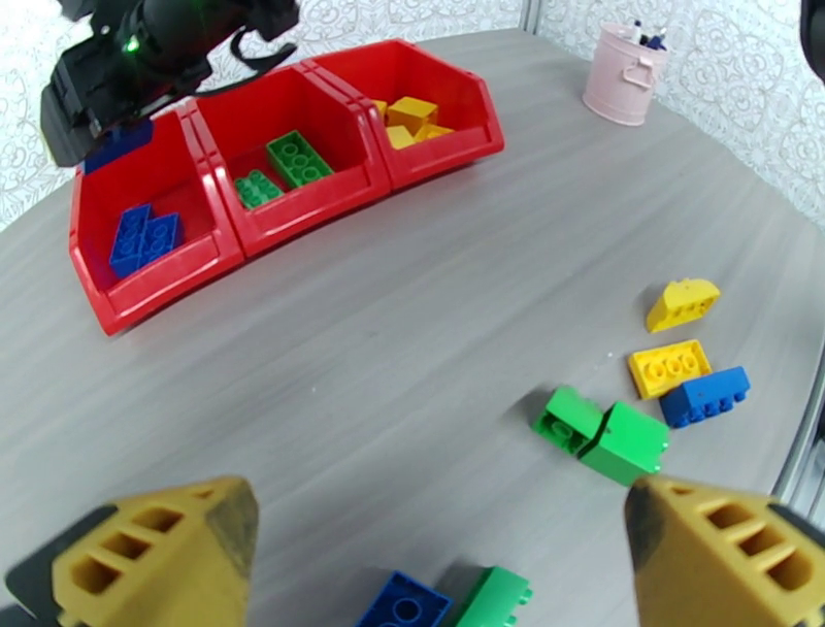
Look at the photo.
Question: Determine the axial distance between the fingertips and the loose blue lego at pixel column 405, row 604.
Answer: 0.023 m

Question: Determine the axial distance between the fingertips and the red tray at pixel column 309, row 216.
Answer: 0.231 m

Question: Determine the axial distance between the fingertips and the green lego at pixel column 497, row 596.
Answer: 0.023 m

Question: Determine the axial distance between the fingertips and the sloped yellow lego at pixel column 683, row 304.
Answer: 0.182 m

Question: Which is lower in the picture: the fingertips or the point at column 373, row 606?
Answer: the point at column 373, row 606

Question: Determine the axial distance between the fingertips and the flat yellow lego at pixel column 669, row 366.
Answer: 0.157 m

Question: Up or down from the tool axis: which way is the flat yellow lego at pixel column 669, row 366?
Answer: down

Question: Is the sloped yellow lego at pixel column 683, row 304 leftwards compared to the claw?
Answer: nope

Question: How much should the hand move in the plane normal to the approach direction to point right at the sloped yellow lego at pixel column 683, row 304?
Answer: right by 0.180 m, down by 0.043 m

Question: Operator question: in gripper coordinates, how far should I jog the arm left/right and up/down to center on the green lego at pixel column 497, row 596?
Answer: right by 0.028 m, down by 0.112 m

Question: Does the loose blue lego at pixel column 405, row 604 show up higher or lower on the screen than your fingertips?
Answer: lower

